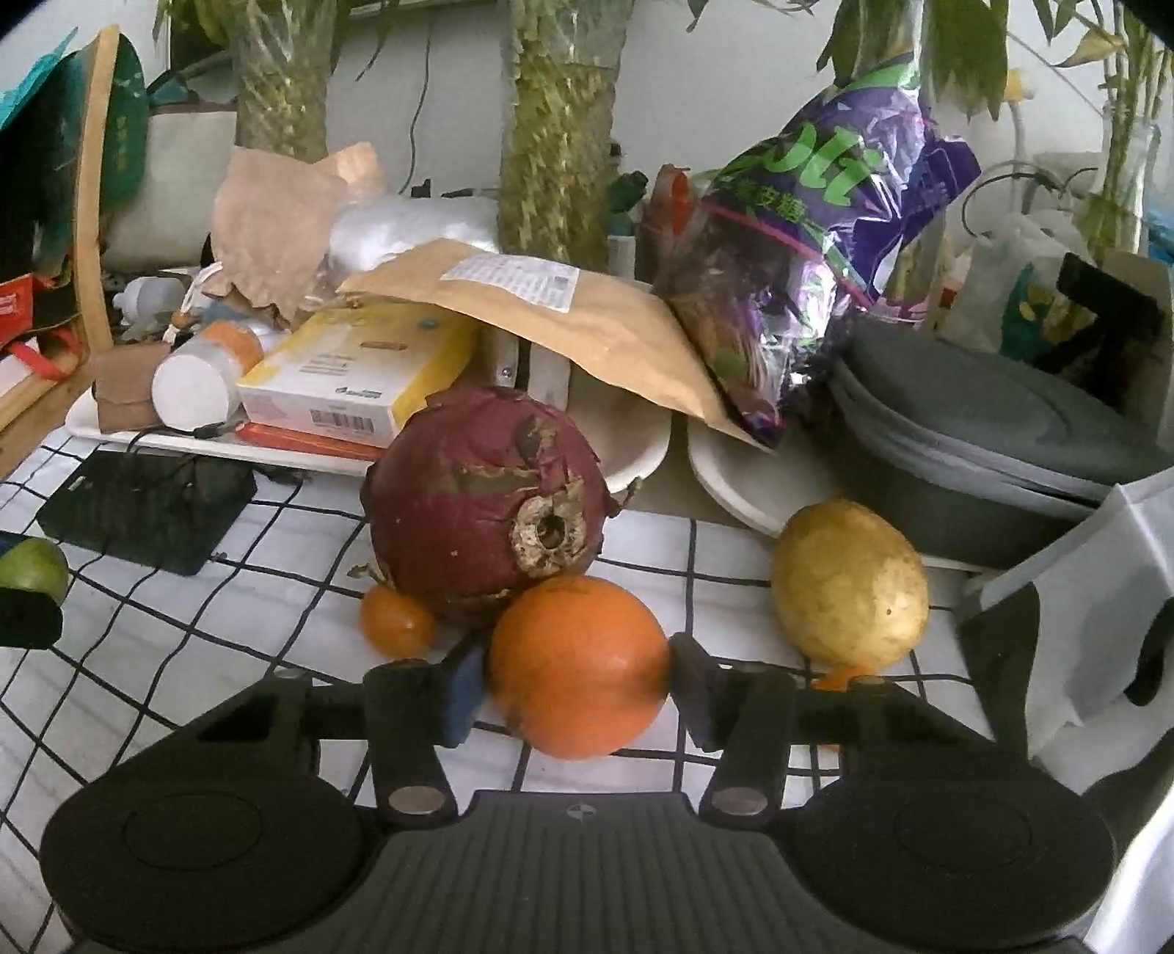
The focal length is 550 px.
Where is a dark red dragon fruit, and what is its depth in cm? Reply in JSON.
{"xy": [486, 514], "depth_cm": 14.5}
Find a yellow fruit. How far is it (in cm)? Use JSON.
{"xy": [850, 583], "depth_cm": 15.8}
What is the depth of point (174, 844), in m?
0.038
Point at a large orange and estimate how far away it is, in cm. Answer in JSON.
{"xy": [579, 665], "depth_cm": 12.3}
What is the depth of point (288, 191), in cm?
27.7
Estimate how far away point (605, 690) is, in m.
0.121
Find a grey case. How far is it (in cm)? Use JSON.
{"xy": [982, 439], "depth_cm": 16.7}
